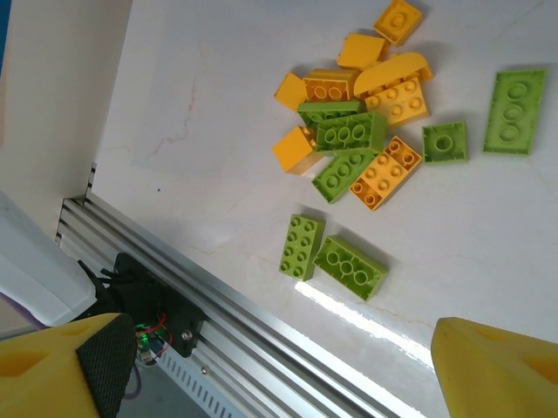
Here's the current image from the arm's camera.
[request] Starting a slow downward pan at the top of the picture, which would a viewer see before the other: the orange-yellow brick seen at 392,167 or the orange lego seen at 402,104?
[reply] the orange lego
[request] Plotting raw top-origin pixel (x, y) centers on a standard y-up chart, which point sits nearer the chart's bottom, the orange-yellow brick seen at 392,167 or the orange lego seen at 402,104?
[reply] the orange lego
